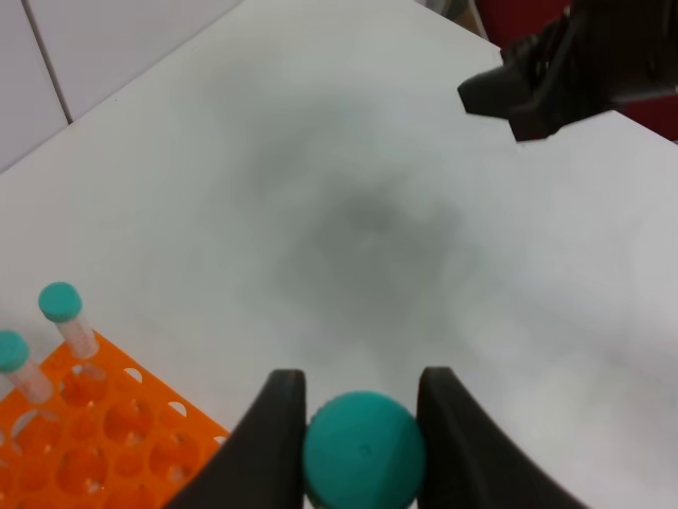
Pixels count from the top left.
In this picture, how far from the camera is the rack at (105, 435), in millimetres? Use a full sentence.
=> The camera sees the rack at (105, 435) at a depth of 387 millimeters.
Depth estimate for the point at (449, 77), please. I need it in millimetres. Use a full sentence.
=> The camera is separated from the point at (449, 77) by 647 millimeters.
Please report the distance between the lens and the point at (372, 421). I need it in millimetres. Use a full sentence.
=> Along the camera's viewing axis, the point at (372, 421) is 112 millimeters out.
